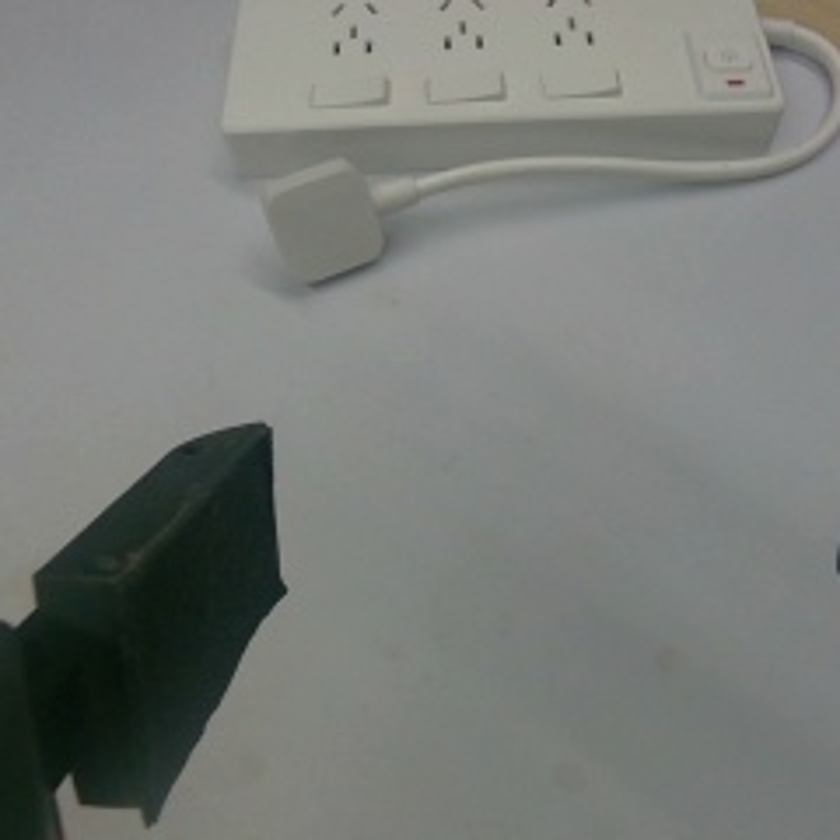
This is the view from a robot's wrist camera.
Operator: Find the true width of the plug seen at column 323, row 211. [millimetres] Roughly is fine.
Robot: Around 37mm.
